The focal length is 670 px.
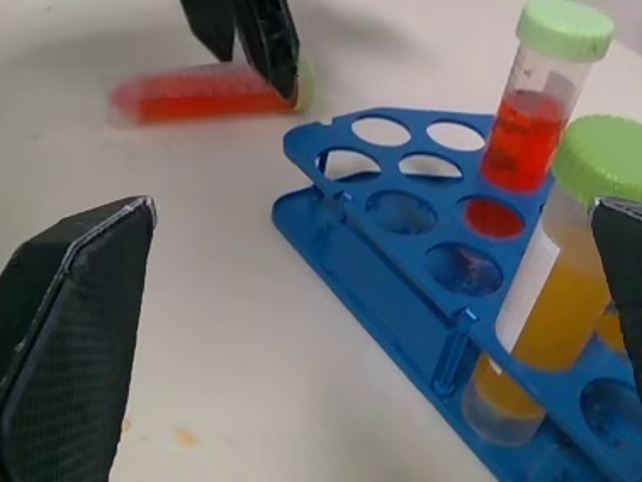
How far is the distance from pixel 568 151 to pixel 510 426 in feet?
0.336

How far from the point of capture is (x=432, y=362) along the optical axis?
0.241m

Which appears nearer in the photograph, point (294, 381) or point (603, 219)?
point (603, 219)

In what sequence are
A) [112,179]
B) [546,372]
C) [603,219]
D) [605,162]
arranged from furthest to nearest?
1. [112,179]
2. [546,372]
3. [605,162]
4. [603,219]

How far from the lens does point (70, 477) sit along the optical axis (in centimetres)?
7.0

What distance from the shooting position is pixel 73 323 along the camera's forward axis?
7.0 cm

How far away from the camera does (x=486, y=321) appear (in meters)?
0.215

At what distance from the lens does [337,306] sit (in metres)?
0.284

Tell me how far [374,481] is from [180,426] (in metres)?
0.067

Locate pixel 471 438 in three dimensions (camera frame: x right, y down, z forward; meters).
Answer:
(0.051, 0.067, 0.234)

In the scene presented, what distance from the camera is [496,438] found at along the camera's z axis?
23.0 cm

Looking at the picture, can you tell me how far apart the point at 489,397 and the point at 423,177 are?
0.096 meters

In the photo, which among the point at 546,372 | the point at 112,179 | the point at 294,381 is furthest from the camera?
the point at 112,179

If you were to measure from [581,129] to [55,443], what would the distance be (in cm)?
14.5

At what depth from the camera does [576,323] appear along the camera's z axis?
0.188 meters

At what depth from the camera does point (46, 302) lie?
66 mm

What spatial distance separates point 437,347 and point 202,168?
15.7cm

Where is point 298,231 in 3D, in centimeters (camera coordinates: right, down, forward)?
(-1.0, -0.4, 29.5)

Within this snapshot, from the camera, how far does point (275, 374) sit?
0.833 feet

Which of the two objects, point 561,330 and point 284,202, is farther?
point 284,202

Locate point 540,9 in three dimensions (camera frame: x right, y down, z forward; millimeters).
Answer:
(82, -87, 244)

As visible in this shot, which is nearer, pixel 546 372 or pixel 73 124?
pixel 546 372

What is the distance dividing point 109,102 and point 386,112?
160 millimetres
